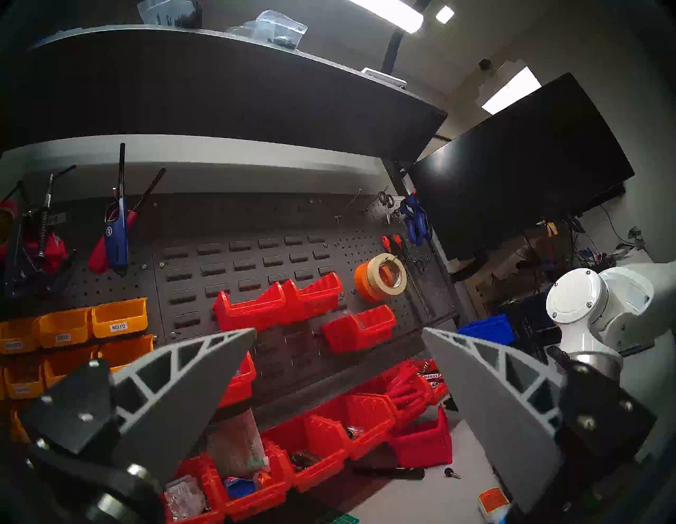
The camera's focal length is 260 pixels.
- Which is farther from the spot the photo was taken from, the orange tape roll near (x=362, y=282) or the spot at (x=475, y=407)?
- The orange tape roll near (x=362, y=282)
- camera distance: the spot at (x=384, y=504) less than the dark pegboard near (x=366, y=234)? Return a boolean.
- True
- How much is the distance from the dark pegboard near (x=366, y=234) to the orange tape roll near (x=362, y=282), in m?
- 0.215 m
